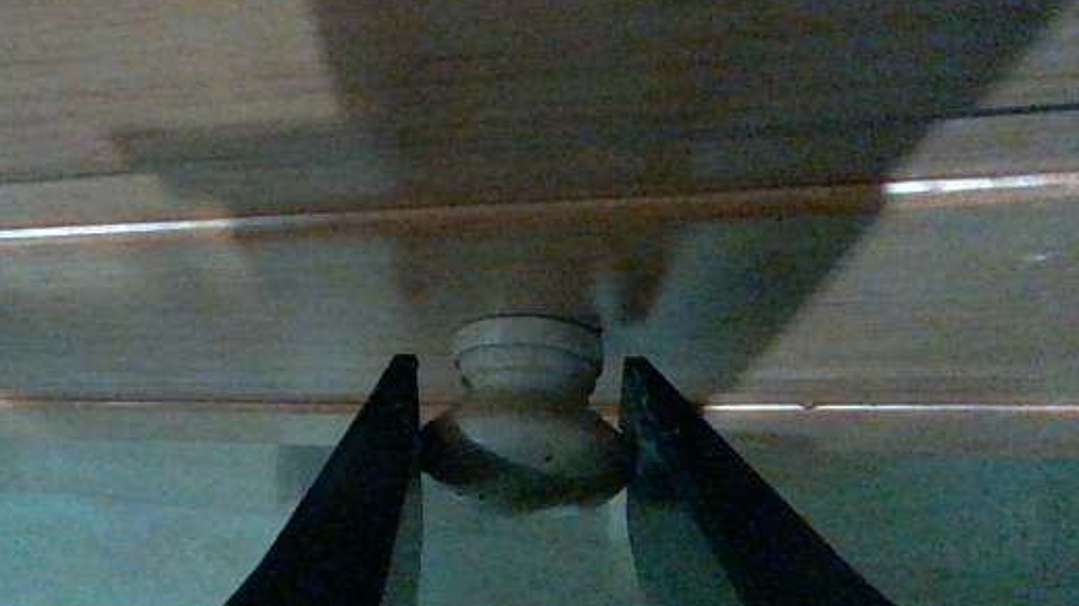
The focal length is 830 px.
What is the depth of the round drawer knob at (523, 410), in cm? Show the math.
Actual size ~ 2.1 cm
Endpoints: (523, 315), (523, 511)
Size in pixels = 511 - 315 = 196 px
Depth = focal length * actual size / size in pixels = 830 * 2.1 / 196 = 8.9 cm
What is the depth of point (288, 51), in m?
0.060
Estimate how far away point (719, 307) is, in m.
0.091
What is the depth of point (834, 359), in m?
0.102
